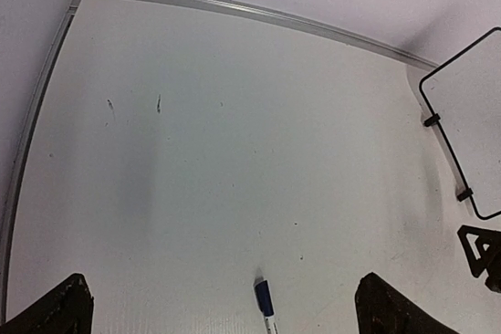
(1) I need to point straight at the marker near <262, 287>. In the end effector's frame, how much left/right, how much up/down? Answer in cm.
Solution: right 4.0 centimetres, then down 20.8 centimetres
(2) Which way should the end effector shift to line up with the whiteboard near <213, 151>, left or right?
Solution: left
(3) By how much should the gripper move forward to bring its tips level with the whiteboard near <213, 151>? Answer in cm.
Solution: about 27.7 centimetres
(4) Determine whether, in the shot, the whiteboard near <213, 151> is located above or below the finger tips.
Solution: above
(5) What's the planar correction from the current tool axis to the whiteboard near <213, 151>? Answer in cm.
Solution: left 1.8 centimetres, then down 9.5 centimetres
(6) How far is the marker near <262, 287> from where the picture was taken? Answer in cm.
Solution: about 32.4 centimetres
